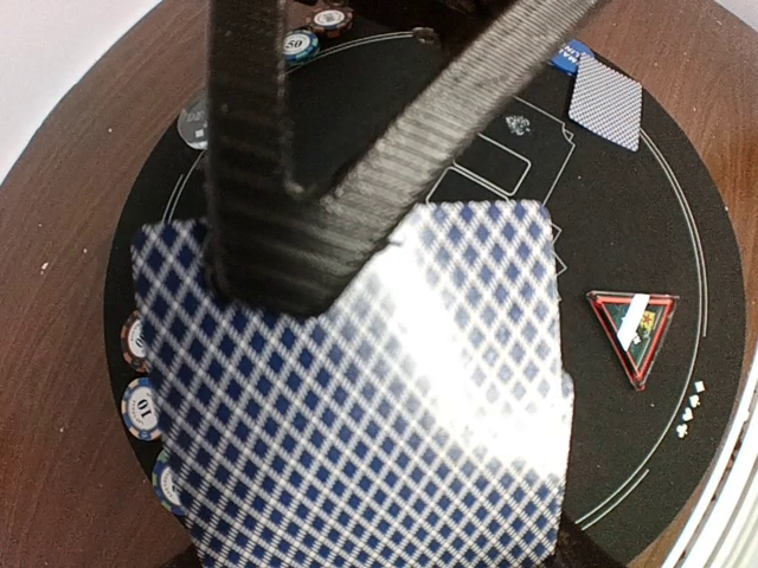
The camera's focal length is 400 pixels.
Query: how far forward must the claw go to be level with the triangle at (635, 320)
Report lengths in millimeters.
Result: It's 133 millimeters.
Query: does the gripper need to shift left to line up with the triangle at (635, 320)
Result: No
